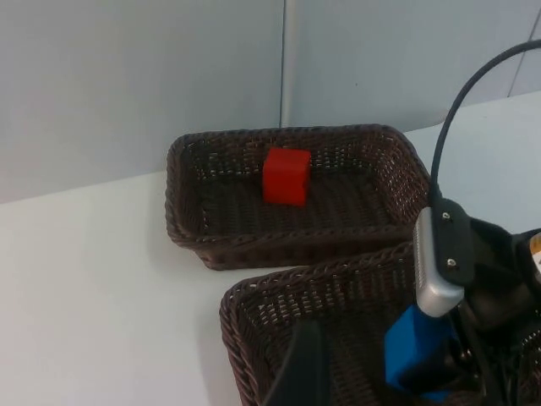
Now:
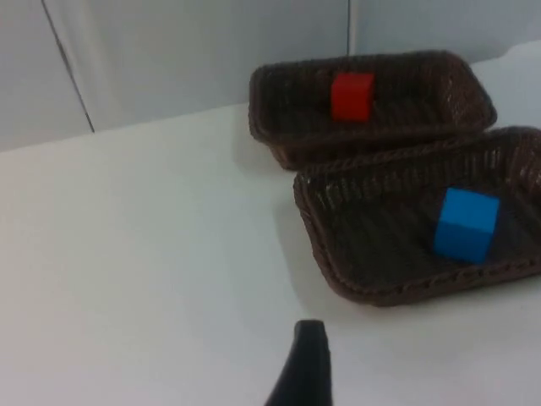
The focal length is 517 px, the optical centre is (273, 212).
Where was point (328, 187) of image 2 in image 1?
[261, 306]
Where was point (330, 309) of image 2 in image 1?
out of view
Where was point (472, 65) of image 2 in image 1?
[412, 133]
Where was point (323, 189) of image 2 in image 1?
[255, 310]
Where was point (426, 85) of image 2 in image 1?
[366, 162]
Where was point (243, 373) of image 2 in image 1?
out of view
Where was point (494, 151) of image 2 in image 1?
hidden
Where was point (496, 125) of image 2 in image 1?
hidden
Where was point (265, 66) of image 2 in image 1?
[186, 137]
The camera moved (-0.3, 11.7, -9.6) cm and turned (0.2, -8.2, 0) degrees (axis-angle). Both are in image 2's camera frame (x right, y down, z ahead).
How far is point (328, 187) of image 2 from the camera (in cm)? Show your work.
Match in image 1: (261, 306)
Lens distortion: small
Corrected for the turn = (261, 306) rotated by (-0.2, 8.2, 0) degrees = (335, 309)
Shift in y = 309 − 187 = 122 px
Pixels from centre = 309 − 212 = 97 px
Depth = (focal length × move down − pixels from centre × move ahead) / shift = (517 × 11.7 − 97 × (-9.6)) / 122 = (6048.9 − (-931.2)) / 122 = 6980.1 / 122 = 57.2 cm
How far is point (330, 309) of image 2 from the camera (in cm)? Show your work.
Match in image 1: out of view, so can't triangulate
Depth ≈ 50.8 cm
